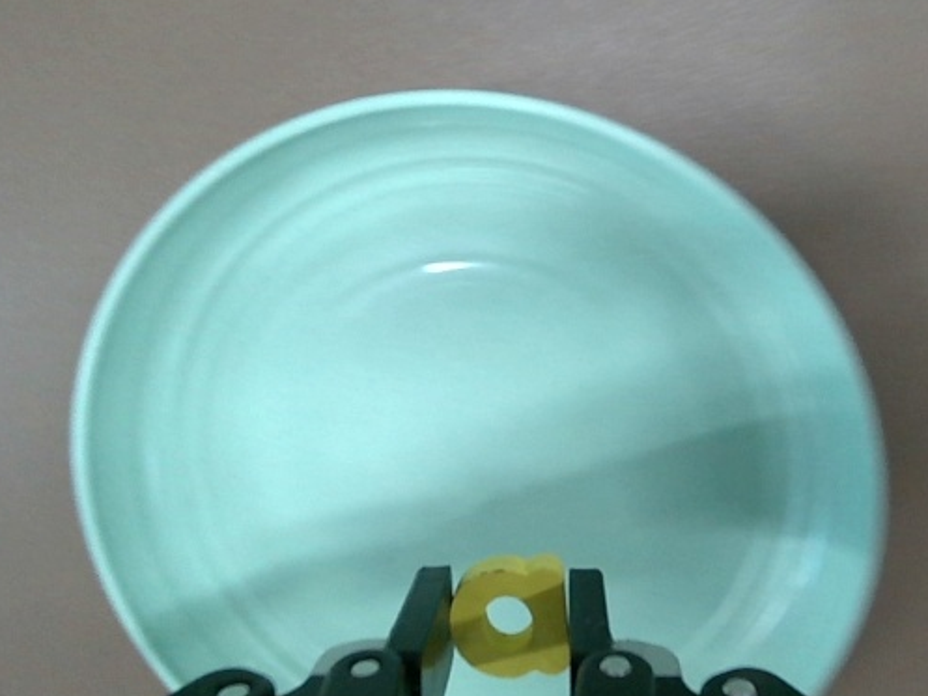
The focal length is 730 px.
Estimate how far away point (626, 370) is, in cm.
17.9
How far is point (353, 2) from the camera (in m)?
0.170
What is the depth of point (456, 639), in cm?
14.6
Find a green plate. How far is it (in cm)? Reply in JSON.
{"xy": [458, 329], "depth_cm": 18.0}
